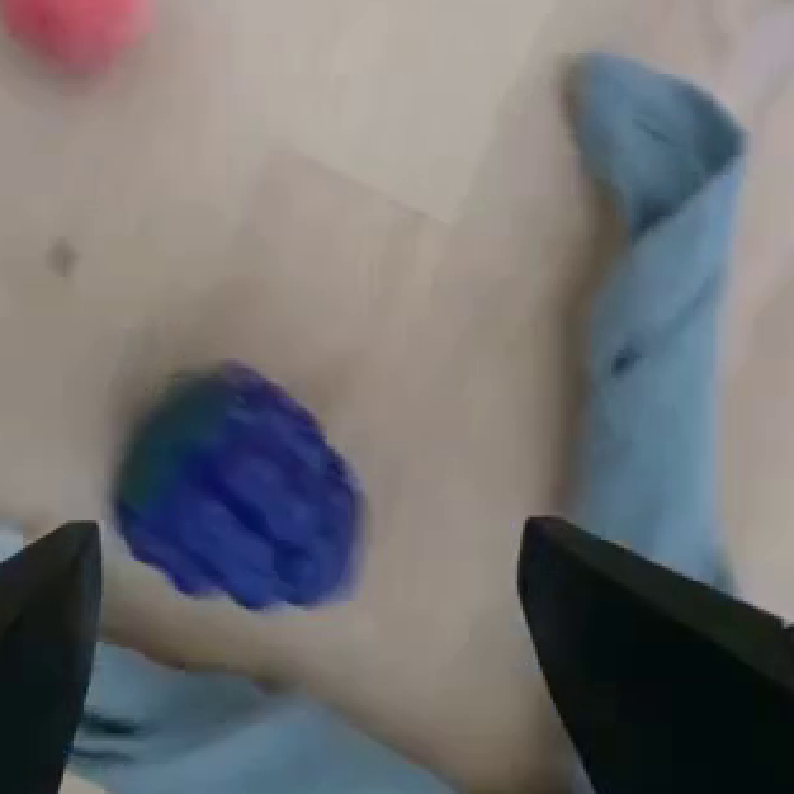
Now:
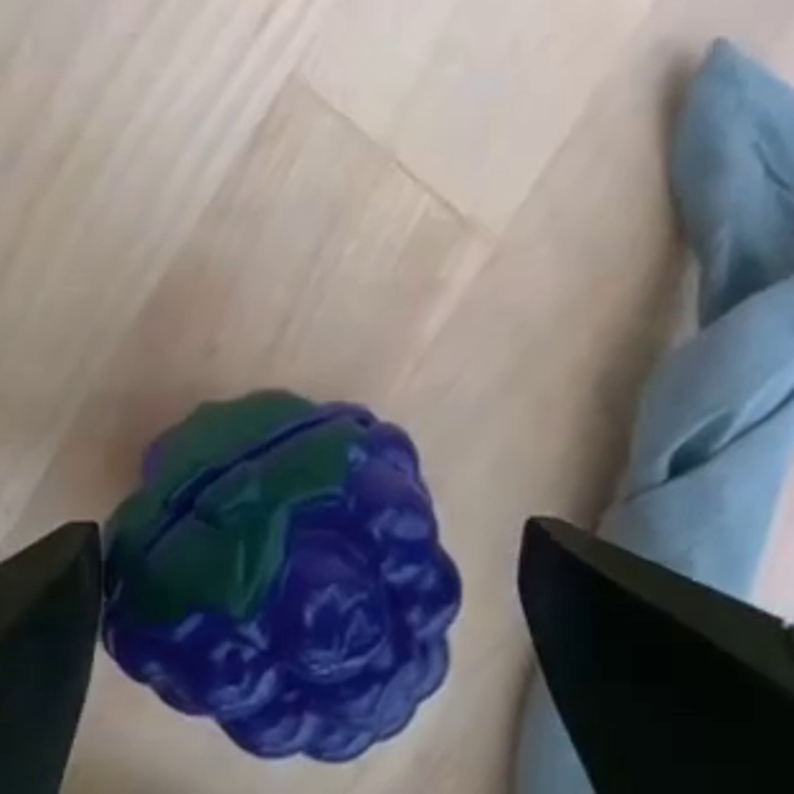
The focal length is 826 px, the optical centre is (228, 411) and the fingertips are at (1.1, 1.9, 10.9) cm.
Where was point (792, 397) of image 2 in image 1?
[695, 306]
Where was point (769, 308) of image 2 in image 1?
[659, 241]
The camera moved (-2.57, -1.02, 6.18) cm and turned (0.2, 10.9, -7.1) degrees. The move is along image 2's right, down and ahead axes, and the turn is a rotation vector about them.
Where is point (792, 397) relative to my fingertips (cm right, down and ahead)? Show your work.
Same point in image 1: (695, 306)
Lens distortion: small
With the camera's turn undone = (695, 306) rotated by (-0.2, -10.9, 7.1) degrees = (514, 362)
Disparity in x = 514 - 792 = -278 px
Pixels from centre = 514 - 228 = 286 px
Depth = (focal length × move right - pixels from centre × move ahead) / disparity = (826 × (-2.57) - 286 × 6.18) / (-278) = (-2122.82 - 1767.48) / (-278) = -3890.3 / (-278) = 14.0 cm
Right of the camera ≈ 9.7 cm
Down from the camera ≈ -0.3 cm
Offset = (right, down, depth) - fingertips = (9.7, -0.3, 14.0) - (1.1, 1.9, 10.9) = (8.6, -2.2, 3.1) cm
Is that point where the fingertips would close? no
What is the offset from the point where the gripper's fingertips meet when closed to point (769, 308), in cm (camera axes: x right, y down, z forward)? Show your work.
Same point in image 1: (659, 241)
Lens distortion: small
With the camera's turn undone = (659, 241) rotated by (-0.2, -10.9, 7.1) degrees = (491, 298)
Disparity in x = 491 - 769 = -278 px
Pixels from centre = 491 - 228 = 263 px
Depth = (focal length × move right - pixels from centre × move ahead) / disparity = (826 × (-2.57) - 263 × 6.18) / (-278) = (-2122.82 - 1625.34) / (-278) = -3748.16 / (-278) = 13.5 cm
Right of the camera = (x - centre x) × depth / focal length = (769 - 228) × 13.5 / 826 = 8.8 cm
Down from the camera = (y - centre y) × depth / focal length = (308 - 411) × 13.5 / 826 = -1.7 cm
Offset = (right, down, depth) - fingertips = (8.8, -1.7, 13.5) - (1.1, 1.9, 10.9) = (7.7, -3.6, 2.6) cm
Is that point where the fingertips would close? no
